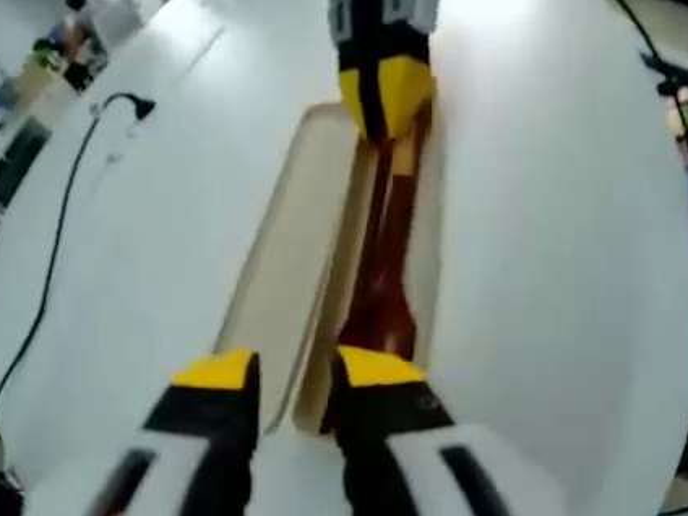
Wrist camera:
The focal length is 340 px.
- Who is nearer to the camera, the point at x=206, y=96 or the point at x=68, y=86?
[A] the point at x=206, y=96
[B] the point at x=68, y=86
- [A] the point at x=206, y=96
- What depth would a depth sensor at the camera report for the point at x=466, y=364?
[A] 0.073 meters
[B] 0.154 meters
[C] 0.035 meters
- [B] 0.154 meters
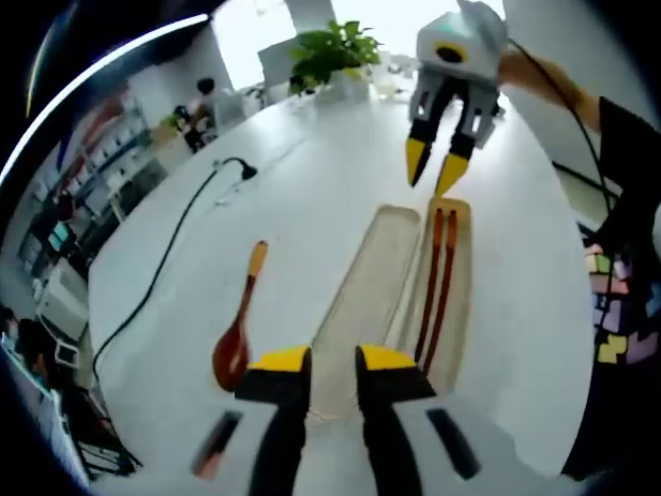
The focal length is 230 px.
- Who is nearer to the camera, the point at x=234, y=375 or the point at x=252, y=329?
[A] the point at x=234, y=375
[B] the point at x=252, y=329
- [A] the point at x=234, y=375
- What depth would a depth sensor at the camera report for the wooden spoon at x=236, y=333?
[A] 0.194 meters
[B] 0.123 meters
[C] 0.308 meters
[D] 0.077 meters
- [A] 0.194 meters
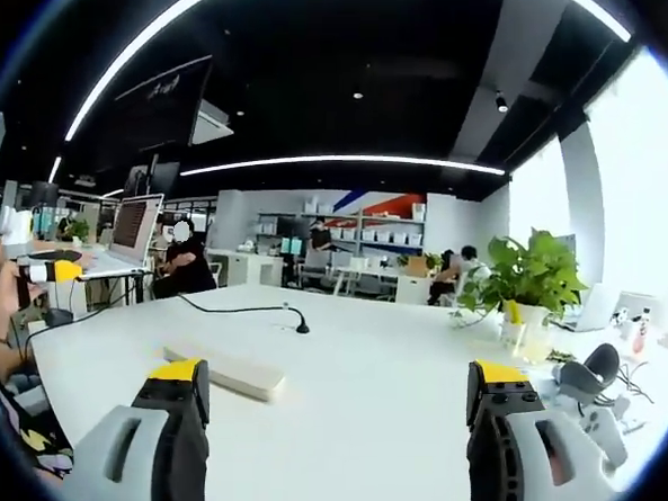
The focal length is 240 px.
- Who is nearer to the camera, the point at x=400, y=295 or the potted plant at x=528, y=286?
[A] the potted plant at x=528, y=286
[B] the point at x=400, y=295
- [A] the potted plant at x=528, y=286
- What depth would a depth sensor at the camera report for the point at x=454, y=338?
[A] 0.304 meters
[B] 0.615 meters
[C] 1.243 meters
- [B] 0.615 meters
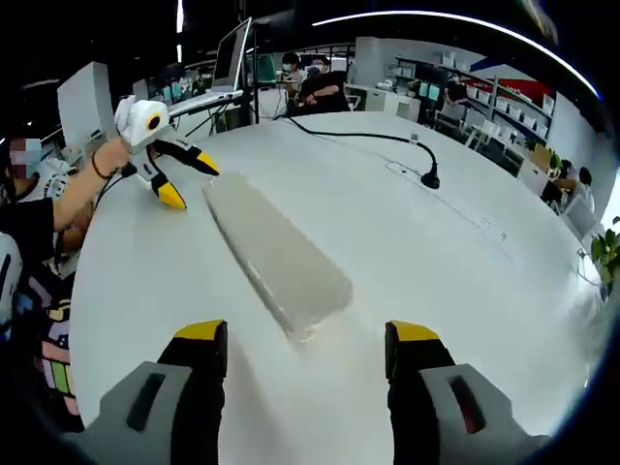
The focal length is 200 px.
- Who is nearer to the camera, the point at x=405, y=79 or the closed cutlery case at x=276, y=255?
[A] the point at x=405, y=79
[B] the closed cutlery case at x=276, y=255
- [B] the closed cutlery case at x=276, y=255
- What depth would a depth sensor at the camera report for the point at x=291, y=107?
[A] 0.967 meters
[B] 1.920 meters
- [B] 1.920 meters
